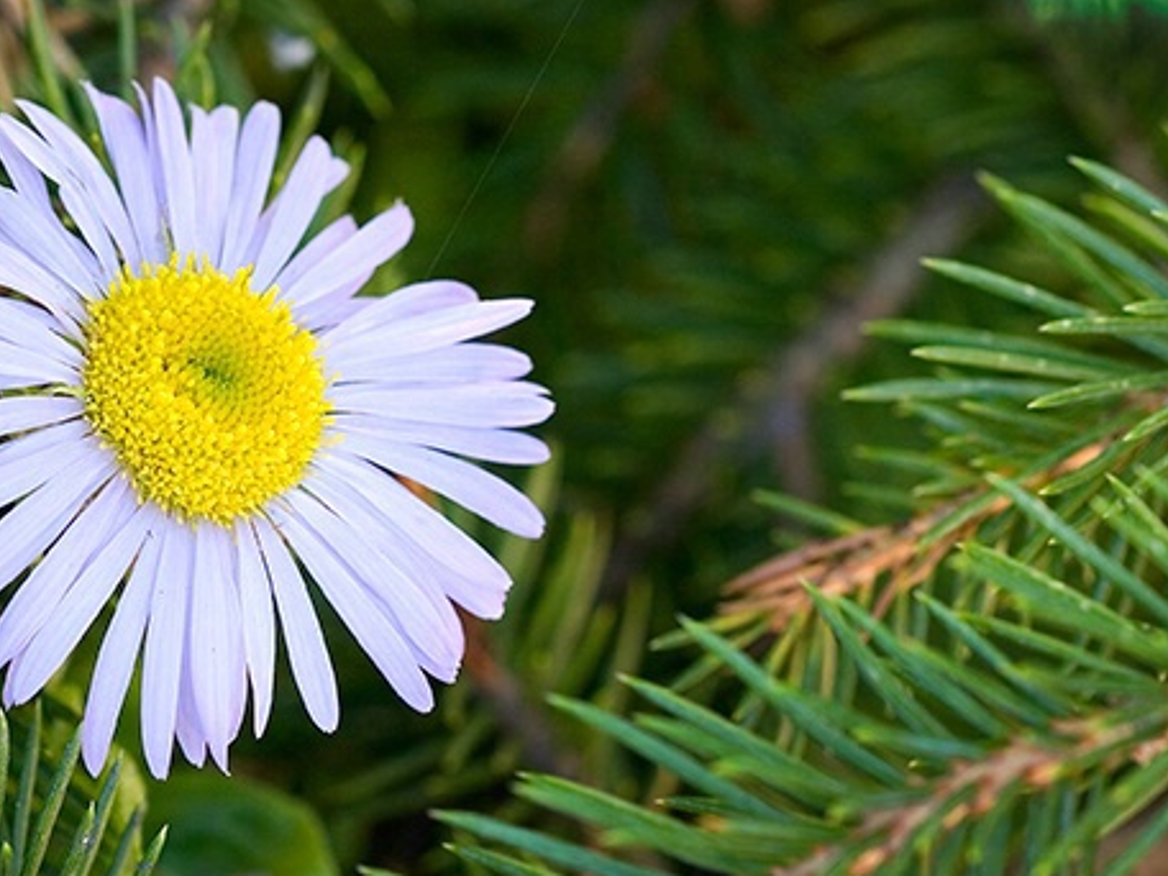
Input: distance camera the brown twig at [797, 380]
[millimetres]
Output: Somewhere near 218 mm.
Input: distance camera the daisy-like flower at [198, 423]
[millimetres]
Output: Somewhere near 142 mm.
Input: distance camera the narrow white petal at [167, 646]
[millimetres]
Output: Somewhere near 137 mm.
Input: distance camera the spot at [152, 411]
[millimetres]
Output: Somewhere near 141 mm.
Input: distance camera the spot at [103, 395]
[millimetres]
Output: Somewhere near 140 mm.
